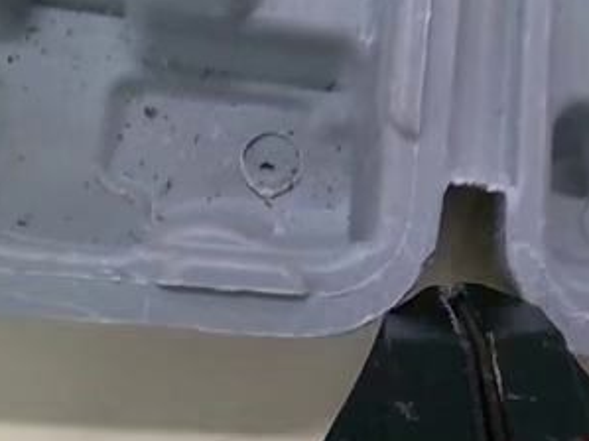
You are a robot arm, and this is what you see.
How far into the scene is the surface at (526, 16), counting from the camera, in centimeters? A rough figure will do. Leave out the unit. 9
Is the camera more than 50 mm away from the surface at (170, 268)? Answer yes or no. Yes.
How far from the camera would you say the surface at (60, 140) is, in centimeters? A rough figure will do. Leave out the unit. 11
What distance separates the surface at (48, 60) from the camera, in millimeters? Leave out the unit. 108
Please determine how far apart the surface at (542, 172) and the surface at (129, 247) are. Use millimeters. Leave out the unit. 49
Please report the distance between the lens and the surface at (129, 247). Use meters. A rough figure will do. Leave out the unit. 0.09
